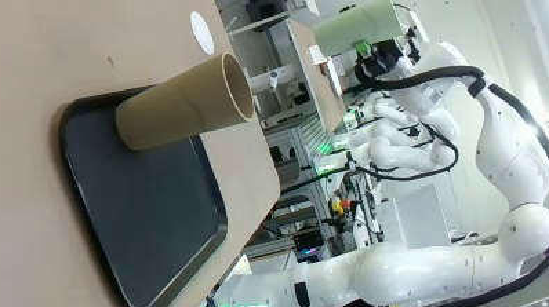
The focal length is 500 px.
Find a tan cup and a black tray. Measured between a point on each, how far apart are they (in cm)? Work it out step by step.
Tan cup: pixel (208, 98), depth: about 54.9 cm
Black tray: pixel (153, 208), depth: about 63.9 cm
Offset across the image: about 14.9 cm
Depth offset = 63.9 - 54.9 = 9.0 cm
Straight-line distance = sqrt(offset across the image^2 + depth offset^2) = sqrt(14.9^2 + 9.0^2) = 17.4 cm
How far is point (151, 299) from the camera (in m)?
0.57
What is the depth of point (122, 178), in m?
0.59
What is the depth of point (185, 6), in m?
0.98
